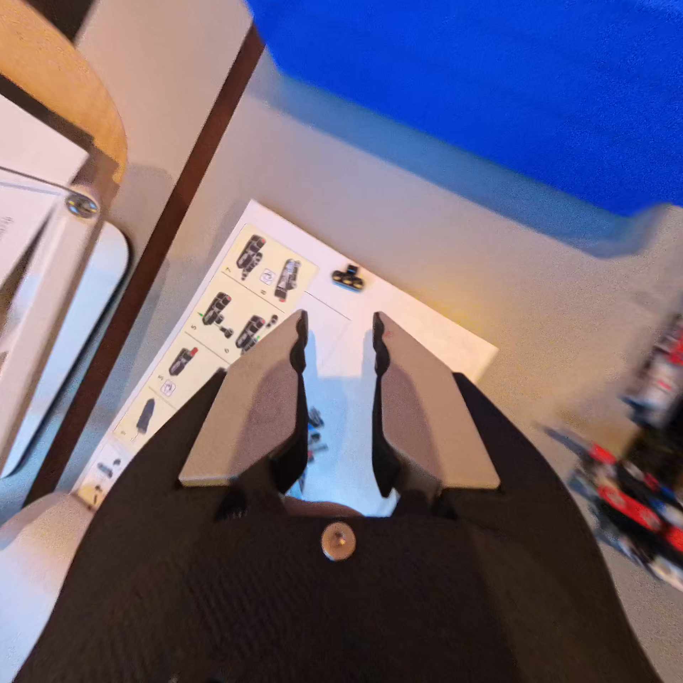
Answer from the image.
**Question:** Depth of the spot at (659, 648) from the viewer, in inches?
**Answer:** about 6.0 inches

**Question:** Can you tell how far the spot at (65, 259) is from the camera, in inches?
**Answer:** about 5.7 inches

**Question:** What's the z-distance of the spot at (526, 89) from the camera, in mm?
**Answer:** about 135 millimetres

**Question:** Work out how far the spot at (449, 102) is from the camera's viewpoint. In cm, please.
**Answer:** about 16.5 centimetres

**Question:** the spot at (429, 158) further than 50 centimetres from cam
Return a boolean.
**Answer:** false

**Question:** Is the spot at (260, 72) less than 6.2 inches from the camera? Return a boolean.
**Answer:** false

